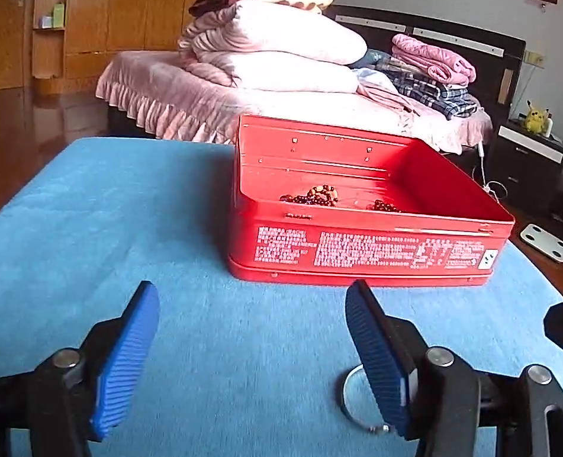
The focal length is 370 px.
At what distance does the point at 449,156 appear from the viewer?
1789 mm

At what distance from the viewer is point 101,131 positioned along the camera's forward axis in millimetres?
2090

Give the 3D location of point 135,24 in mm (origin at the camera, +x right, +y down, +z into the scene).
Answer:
(-1345, -1881, 2794)

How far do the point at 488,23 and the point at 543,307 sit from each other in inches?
103.05

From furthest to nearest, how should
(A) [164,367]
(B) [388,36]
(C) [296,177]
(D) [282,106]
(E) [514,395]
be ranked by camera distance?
(B) [388,36]
(D) [282,106]
(C) [296,177]
(A) [164,367]
(E) [514,395]

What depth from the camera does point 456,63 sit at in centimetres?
155.5

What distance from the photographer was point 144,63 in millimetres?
1620

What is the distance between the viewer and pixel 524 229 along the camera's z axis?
1638 millimetres

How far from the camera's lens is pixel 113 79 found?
1.935 meters

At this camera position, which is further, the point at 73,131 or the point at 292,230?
the point at 73,131

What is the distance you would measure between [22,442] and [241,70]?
120.6cm

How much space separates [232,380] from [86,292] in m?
0.120

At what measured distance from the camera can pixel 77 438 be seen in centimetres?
5.1

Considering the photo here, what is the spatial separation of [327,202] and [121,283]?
0.661 feet

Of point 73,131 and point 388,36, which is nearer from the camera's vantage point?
point 73,131

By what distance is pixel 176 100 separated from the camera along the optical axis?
1310 mm

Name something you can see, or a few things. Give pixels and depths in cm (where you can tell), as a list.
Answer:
- silver ring bangle (350,404)
- red tin box (371,256): 27.0 cm

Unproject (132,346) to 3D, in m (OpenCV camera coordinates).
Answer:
(-0.038, 0.032, 0.087)
